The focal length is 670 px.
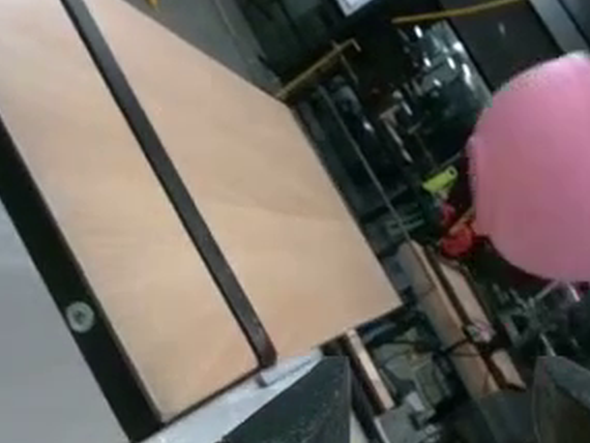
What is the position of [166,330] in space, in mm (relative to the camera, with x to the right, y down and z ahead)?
(-37, 32, 202)

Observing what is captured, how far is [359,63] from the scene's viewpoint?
351.8 centimetres

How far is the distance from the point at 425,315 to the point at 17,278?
165.9 centimetres

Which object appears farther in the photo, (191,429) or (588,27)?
(588,27)

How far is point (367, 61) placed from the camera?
3.514m

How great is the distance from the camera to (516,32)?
11.358 ft

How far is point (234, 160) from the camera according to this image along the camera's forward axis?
0.354 meters

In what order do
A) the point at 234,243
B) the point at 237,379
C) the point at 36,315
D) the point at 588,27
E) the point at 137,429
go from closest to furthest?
the point at 137,429, the point at 237,379, the point at 234,243, the point at 36,315, the point at 588,27

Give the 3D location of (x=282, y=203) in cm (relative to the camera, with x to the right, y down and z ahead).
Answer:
(-0.6, -0.9, 38.8)

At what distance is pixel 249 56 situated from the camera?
3.611 m

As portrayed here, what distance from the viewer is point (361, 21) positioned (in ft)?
11.615

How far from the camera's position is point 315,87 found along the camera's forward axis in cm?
354.3

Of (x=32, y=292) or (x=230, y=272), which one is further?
(x=32, y=292)

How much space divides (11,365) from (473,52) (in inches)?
135.42

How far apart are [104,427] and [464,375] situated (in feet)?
5.200

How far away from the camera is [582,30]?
11.236 ft

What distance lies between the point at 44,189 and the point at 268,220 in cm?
16.5
